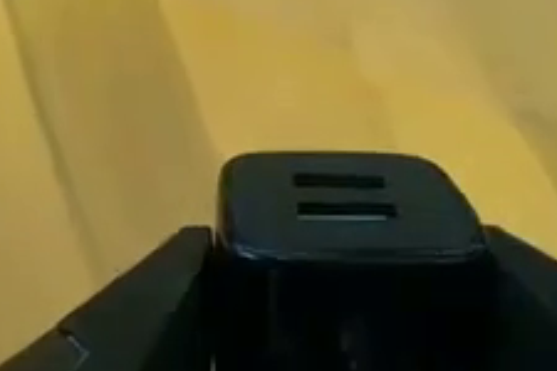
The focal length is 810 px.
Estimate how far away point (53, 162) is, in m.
0.213
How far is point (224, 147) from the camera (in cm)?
22.1
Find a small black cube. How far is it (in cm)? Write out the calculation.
Pixel: (350, 327)
Edge pixels: (216, 338), (483, 338)
Apparent size = 483 - 216 = 267 px
Actual size ≈ 3.1 cm
Distance = focal length · actual size / apparent size = 810 · 3.1 / 267 = 9.4 cm
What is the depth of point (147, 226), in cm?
20.8
